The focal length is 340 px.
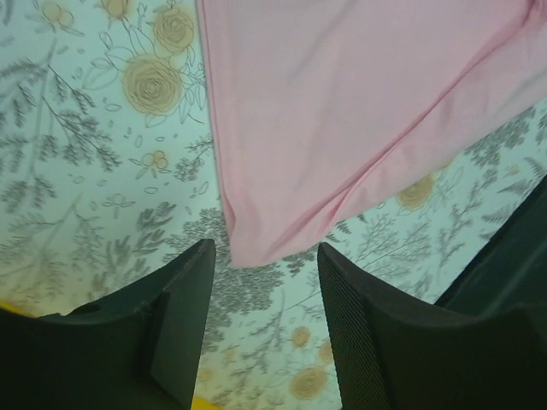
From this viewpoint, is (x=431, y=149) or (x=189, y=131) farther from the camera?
(x=431, y=149)

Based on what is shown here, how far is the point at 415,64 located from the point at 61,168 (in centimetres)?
28.7

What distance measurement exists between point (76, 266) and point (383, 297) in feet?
0.783

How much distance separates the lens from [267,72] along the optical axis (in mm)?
250

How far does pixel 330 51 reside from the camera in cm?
25.8

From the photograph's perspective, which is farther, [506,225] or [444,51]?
[506,225]

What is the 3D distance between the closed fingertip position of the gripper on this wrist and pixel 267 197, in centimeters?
12.6

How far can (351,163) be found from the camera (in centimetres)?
28.5

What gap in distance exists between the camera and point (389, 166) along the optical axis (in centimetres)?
28.3

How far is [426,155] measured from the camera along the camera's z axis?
0.284 m

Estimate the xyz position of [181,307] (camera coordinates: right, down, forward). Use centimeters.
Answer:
(-2.4, 2.8, 9.5)

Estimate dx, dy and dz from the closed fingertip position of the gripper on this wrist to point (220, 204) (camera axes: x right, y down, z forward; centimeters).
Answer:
(-3.6, -2.1, 11.7)

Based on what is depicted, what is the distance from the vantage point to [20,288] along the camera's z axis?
24.2cm

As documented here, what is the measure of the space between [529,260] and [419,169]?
0.208 meters

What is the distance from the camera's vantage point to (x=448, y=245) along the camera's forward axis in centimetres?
33.4

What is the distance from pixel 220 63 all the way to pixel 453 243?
0.279 m

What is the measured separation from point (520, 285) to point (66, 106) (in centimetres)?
47.6

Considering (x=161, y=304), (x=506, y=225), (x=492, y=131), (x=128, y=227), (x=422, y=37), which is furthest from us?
(x=506, y=225)

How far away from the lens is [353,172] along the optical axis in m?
0.288

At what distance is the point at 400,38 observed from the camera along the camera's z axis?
0.270 metres

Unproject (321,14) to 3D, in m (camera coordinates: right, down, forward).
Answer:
(0.041, -0.145, 0.250)

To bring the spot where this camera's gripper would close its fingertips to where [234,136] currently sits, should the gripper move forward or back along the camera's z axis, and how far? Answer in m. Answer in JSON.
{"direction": "forward", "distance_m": 0.102}

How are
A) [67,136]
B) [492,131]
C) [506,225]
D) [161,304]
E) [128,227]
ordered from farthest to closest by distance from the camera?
[506,225] → [492,131] → [128,227] → [67,136] → [161,304]

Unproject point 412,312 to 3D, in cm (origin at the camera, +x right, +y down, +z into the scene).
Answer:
(3.2, 2.3, 7.3)

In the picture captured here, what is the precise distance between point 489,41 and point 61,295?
413 mm

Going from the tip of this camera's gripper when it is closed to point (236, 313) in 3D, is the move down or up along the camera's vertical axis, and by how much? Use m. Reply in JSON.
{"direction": "down", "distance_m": 0.074}

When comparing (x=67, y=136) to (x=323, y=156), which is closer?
(x=67, y=136)
